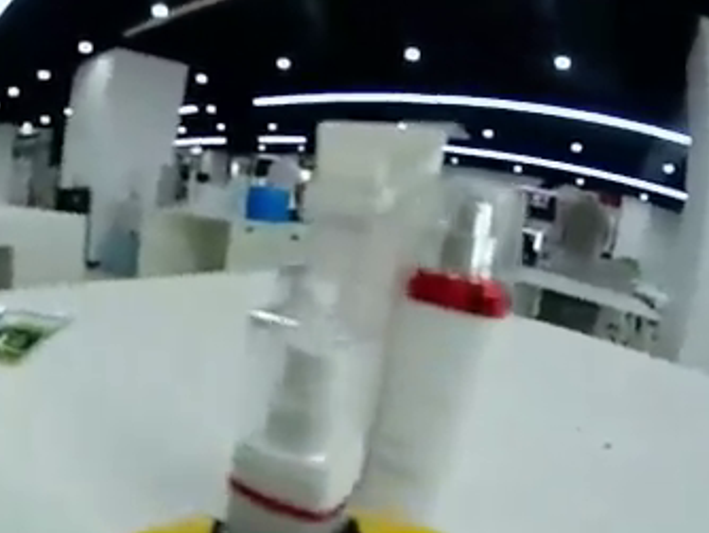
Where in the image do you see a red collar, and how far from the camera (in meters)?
[457, 291], 0.152 meters

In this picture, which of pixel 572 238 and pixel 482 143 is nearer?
pixel 572 238

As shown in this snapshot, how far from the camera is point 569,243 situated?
12.138ft

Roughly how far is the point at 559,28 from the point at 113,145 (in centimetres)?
437.5

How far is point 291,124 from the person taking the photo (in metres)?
5.581

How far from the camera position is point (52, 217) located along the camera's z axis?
66.98 inches

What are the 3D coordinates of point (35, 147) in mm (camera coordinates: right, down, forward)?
(-3896, -1660, 4403)

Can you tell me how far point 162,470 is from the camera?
202mm

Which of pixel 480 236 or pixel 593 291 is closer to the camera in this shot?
pixel 480 236

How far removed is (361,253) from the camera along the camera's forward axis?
0.592 feet

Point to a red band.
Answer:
(287, 502)

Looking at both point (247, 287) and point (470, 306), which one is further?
point (247, 287)

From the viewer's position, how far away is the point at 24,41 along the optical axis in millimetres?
3619

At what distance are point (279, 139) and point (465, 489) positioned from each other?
580.3 cm

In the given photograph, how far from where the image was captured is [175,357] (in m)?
0.366

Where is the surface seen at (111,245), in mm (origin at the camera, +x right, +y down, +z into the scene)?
(-2455, -274, 4062)

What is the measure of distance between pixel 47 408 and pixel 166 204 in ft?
12.637

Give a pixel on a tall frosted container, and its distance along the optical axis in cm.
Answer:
[370, 190], 18.1 cm

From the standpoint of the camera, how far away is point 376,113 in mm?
5555

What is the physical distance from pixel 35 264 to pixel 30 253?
0.056 meters
